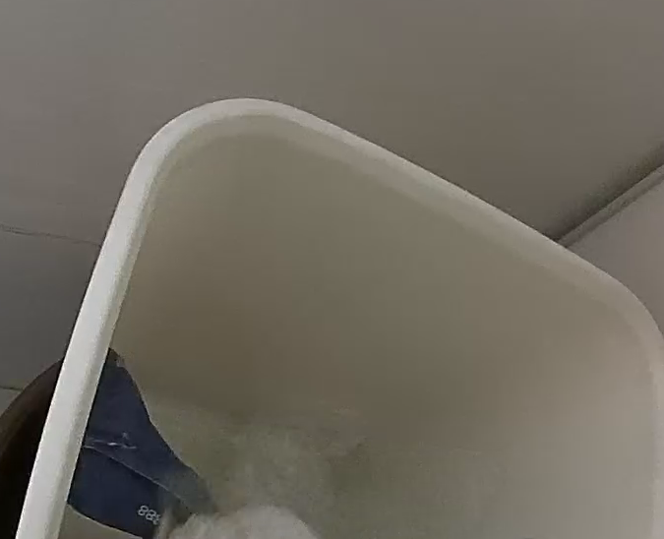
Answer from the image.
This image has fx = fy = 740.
### Judging from the image, how far is point (622, 520) from point (298, 216)? (Unit: cm) Just the number.
16.8

### please estimate depth for point (622, 520)
(Unit: cm) Just the number.
24.4

### Looking at this photo, what's the depth of point (565, 285)? (Unit: cm) Just the number.
27.6

